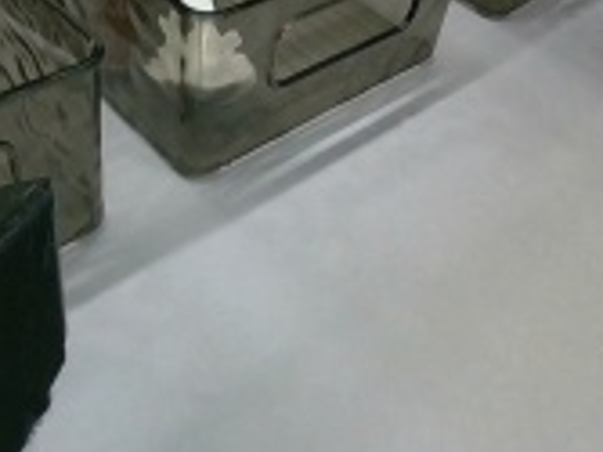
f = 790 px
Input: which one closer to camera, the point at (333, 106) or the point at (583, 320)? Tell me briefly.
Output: The closer one is the point at (583, 320).
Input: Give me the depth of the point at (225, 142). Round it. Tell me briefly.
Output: 30cm.
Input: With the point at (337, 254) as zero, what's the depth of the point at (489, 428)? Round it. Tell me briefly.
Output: Approximately -4cm.
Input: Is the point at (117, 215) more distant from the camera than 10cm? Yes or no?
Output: Yes.
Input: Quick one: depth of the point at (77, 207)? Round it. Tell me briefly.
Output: Looks like 26cm.
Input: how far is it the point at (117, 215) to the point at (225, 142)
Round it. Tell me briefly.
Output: Best guess: 5cm.
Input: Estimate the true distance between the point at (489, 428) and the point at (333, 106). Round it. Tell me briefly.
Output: Close to 15cm.
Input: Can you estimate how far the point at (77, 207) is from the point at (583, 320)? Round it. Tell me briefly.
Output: ~18cm
